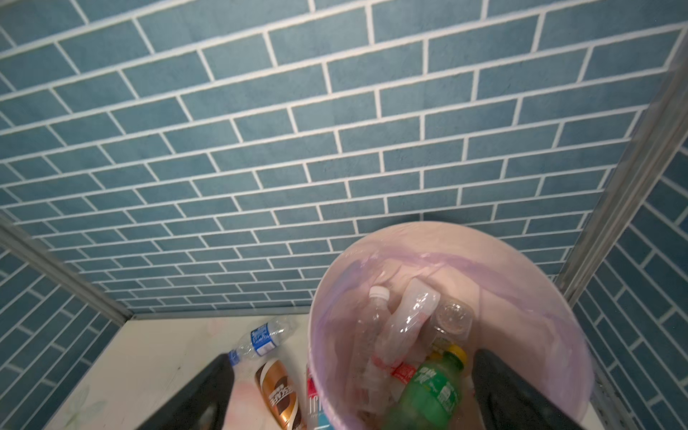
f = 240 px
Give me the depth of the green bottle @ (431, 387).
12.3 in
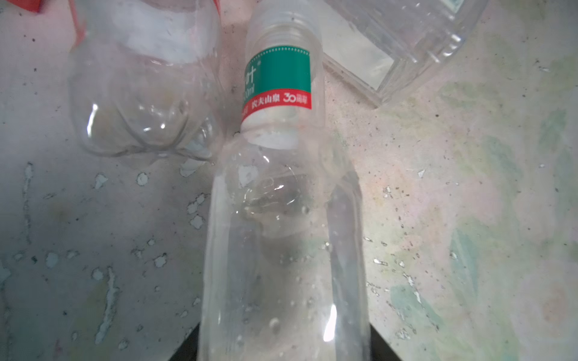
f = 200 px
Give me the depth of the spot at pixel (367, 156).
5.8 in
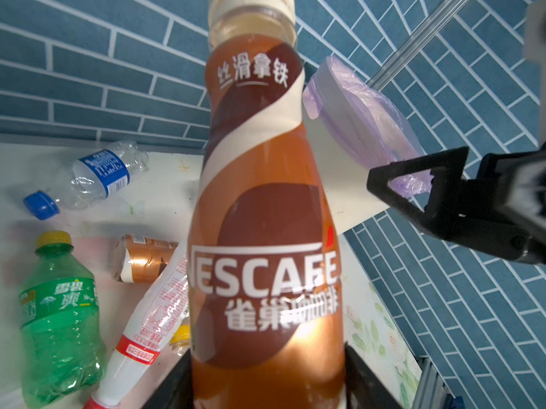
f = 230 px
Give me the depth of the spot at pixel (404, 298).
28.4 in
